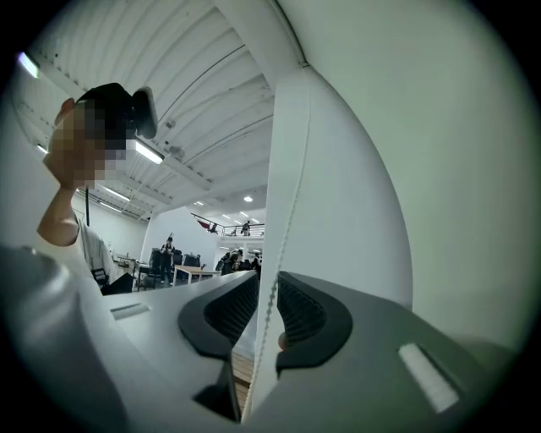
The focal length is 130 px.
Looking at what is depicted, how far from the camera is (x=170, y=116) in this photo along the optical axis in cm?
100.2

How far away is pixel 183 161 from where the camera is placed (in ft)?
5.54

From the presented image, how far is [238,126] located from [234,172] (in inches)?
31.95

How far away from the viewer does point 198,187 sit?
231.3 centimetres

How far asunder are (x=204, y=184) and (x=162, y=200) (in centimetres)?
163.7

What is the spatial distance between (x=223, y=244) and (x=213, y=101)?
4093 millimetres

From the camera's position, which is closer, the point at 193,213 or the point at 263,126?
the point at 263,126

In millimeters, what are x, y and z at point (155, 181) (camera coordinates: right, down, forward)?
(-2462, -693, 2135)

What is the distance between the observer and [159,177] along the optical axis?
201.4 cm

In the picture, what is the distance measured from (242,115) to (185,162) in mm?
1234

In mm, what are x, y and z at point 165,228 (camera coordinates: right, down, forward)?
(-3243, 462, 3275)

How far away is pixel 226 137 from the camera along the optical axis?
1.35 metres

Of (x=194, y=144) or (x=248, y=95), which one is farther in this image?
(x=194, y=144)

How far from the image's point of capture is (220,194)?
2172 millimetres

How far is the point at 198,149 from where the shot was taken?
1496 mm

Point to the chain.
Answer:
[287, 227]

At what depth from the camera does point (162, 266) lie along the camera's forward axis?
2.94 meters

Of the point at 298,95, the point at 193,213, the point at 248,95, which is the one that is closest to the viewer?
the point at 298,95
